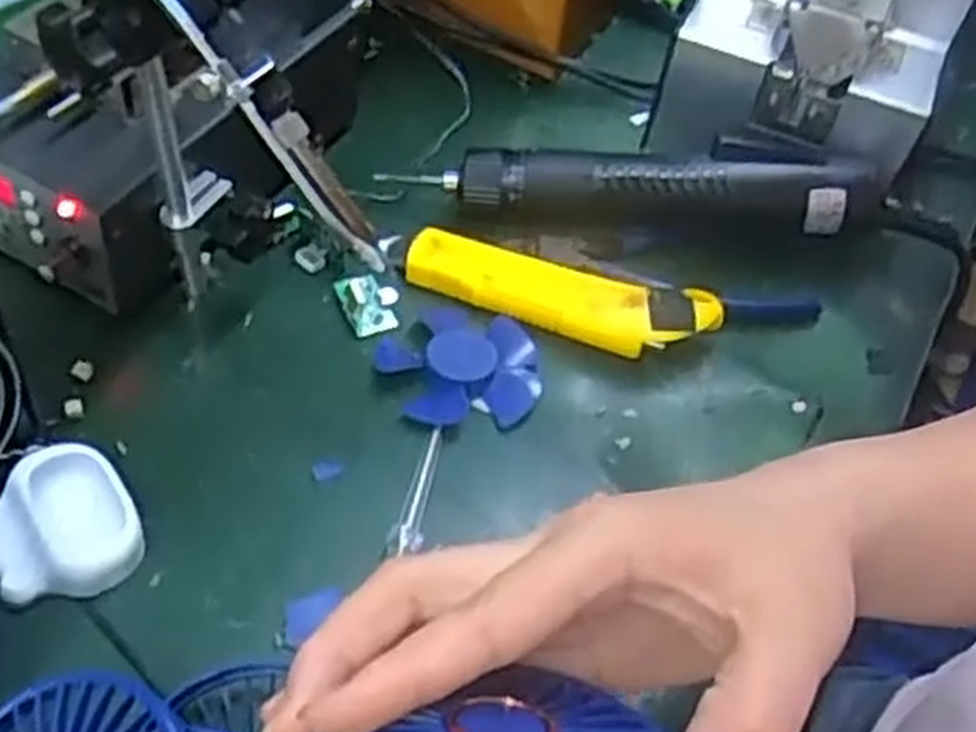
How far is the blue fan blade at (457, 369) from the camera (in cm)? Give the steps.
Opposite edges: (374, 369), (537, 369)
Actual size ≈ 7.1 cm
Size in the image = 537 − 374 = 163 px
Focal length ≈ 1070 px
Depth = focal length × actual size / size in the image = 1070 × 7.1 / 163 = 46.6 cm
